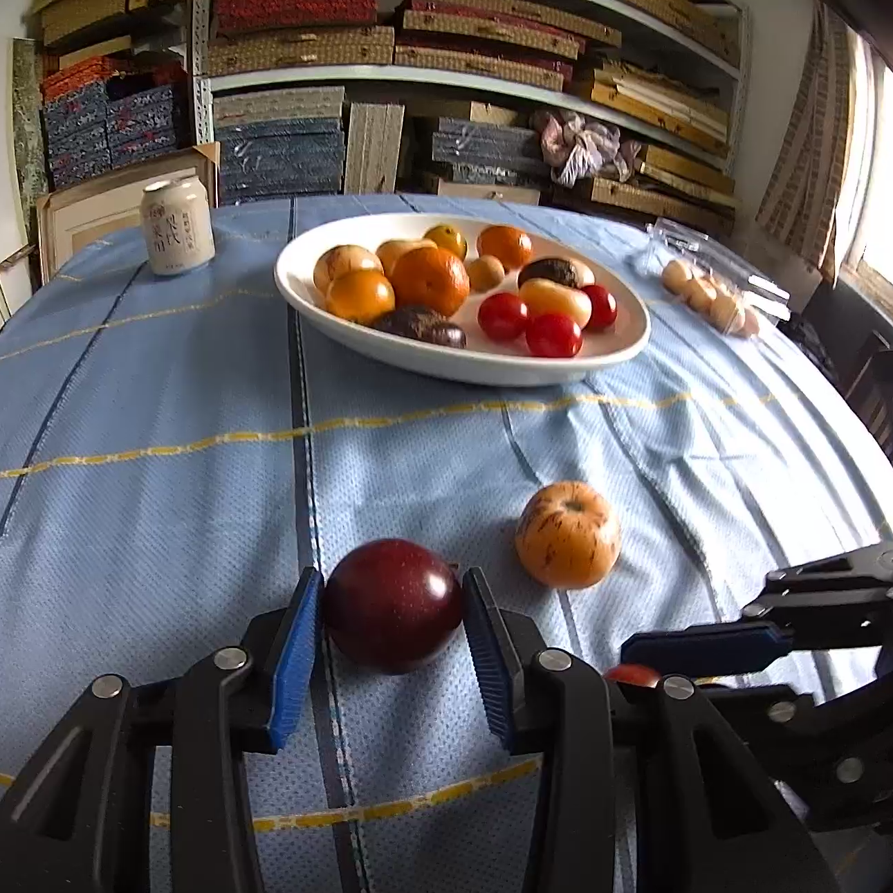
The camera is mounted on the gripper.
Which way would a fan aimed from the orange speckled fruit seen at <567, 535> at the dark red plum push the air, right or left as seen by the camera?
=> left
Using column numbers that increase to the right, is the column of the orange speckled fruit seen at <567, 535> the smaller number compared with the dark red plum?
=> no
